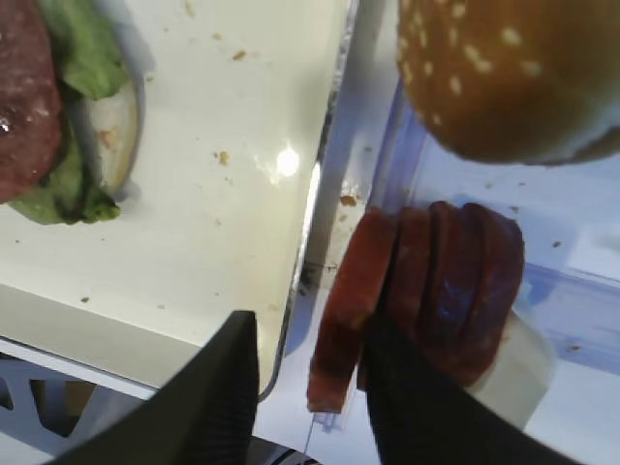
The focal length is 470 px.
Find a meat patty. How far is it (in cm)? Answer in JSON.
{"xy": [358, 285], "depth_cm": 12.6}
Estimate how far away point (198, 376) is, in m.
0.087
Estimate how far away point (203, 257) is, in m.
0.210
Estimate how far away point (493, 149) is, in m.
0.085
